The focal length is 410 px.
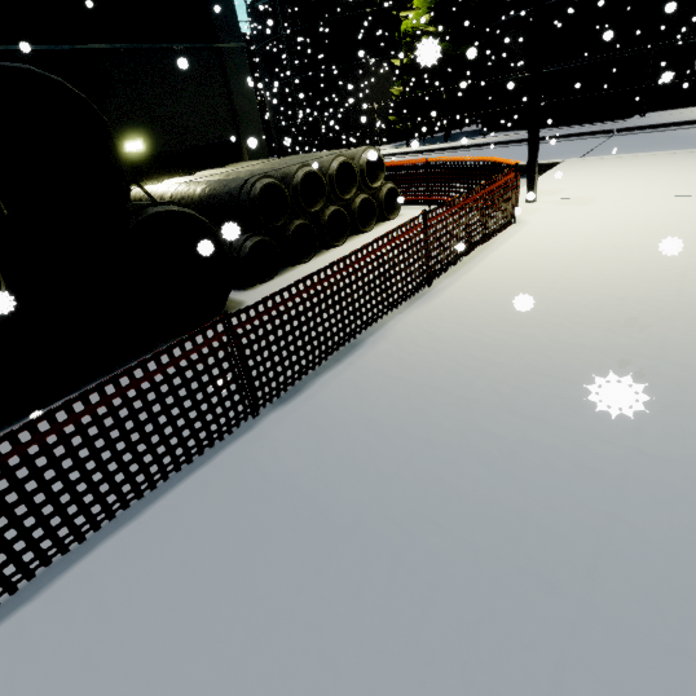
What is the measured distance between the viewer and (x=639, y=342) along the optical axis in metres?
4.07

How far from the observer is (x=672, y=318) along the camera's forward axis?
14.2 ft

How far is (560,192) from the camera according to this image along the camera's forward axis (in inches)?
382

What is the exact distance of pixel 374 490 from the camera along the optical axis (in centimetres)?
301

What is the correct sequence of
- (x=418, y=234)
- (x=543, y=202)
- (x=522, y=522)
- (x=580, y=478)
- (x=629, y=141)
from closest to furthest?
(x=522, y=522)
(x=580, y=478)
(x=418, y=234)
(x=543, y=202)
(x=629, y=141)

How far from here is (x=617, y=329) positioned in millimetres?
4315

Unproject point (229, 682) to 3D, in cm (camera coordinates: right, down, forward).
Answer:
(-59, 166, 213)

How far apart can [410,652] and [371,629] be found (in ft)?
0.71

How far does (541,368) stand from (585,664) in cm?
243

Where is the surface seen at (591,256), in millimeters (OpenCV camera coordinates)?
(3537, -1338, 6089)

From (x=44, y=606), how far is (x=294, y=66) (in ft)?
125

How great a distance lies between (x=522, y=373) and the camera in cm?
393

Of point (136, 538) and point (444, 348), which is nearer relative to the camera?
point (136, 538)

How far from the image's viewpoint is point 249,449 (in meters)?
3.58

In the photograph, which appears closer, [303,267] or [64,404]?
[64,404]

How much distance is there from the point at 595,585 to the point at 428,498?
990 mm

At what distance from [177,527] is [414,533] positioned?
1.67 m

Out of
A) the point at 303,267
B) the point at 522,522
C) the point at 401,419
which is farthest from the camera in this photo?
the point at 303,267

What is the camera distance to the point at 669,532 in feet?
8.05

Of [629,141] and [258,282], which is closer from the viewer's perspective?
[258,282]

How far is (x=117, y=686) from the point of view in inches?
85.7

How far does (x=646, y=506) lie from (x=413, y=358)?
2282 millimetres

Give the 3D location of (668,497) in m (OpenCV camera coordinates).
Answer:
(1.95, 0.91, 2.65)
